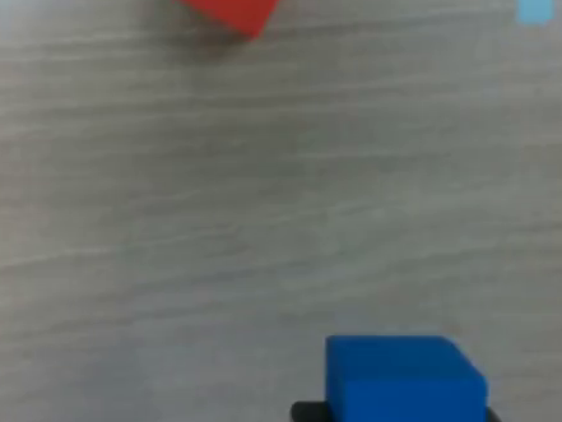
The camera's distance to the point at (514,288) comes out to 11.0 in.
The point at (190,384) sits 11.0 in from the camera.
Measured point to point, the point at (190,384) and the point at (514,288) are 4.7 in apart.
